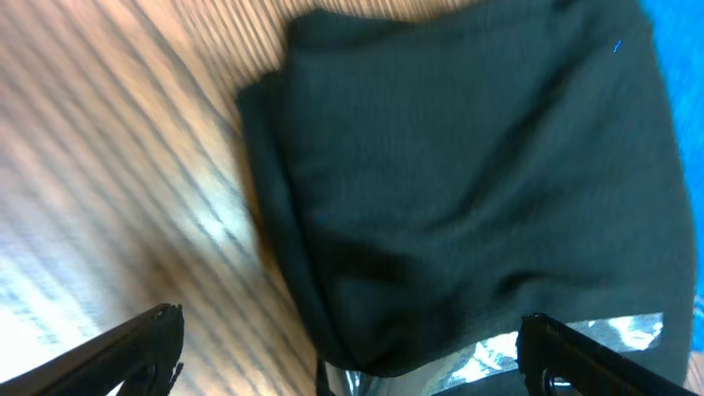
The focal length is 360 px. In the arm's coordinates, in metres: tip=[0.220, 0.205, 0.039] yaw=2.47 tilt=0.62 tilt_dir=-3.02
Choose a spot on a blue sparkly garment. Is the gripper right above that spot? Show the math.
Blue sparkly garment: pixel (683, 18)
Going straight down, the gripper lands at: (317, 300)
Error right in the image ≈ 0.177 m
Error up in the image ≈ 0.120 m
Image right, in the arm's axes = (cos(yaw), sin(yaw)) = (cos(2.47), sin(2.47)) = (-0.783, 0.622)
Image up, in the arm's axes = (-sin(yaw), cos(yaw)) = (-0.622, -0.783)
Move = error right * image right + error up * image up = 0.177 * (-0.783, 0.622) + 0.120 * (-0.622, -0.783) = (-0.213, 0.016) m
Target = tip + move = (0.220, 0.205) + (-0.213, 0.016) = (0.007, 0.221) m
Distance to move = sqrt((-0.213)^2 + 0.016^2) = 0.214 m
Lined up (within 0.02 m)? 0.214 >= 0.02, so no
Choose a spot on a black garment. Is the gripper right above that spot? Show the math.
Black garment: pixel (460, 138)
Going straight down, the gripper lands at: (317, 300)
Error right in the image ≈ 0.045 m
Error up in the image ≈ 0.054 m
Image right, in the arm's axes = (cos(yaw), sin(yaw)) = (cos(2.47), sin(2.47)) = (-0.783, 0.622)
Image up, in the arm's axes = (-sin(yaw), cos(yaw)) = (-0.622, -0.783)
Move = error right * image right + error up * image up = 0.045 * (-0.783, 0.622) + 0.054 * (-0.622, -0.783) = (-0.069, -0.014) m
Target = tip + move = (0.220, 0.205) + (-0.069, -0.014) = (0.151, 0.191) m
Distance to move = sqrt((-0.069)^2 + (-0.014)^2) = 0.070 m
Lined up (within 0.02 m)? 0.070 >= 0.02, so no
